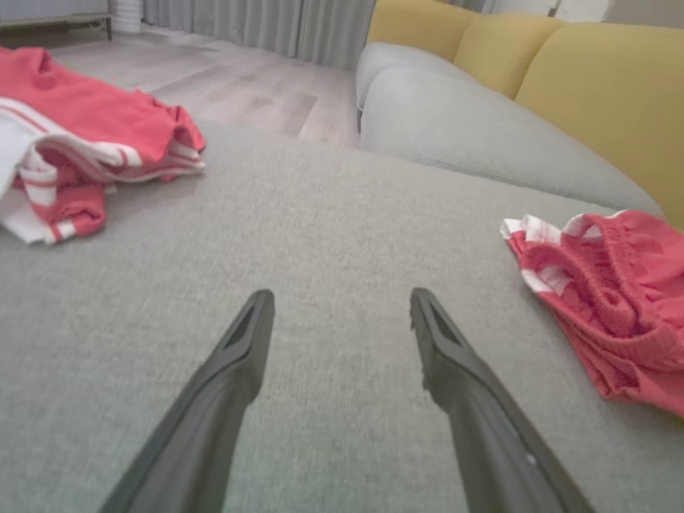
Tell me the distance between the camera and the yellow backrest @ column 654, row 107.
79.7 cm

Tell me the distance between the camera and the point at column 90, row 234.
19.4 cm

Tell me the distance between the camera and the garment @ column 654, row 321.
16.4 cm

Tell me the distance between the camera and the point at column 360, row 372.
16.0 cm

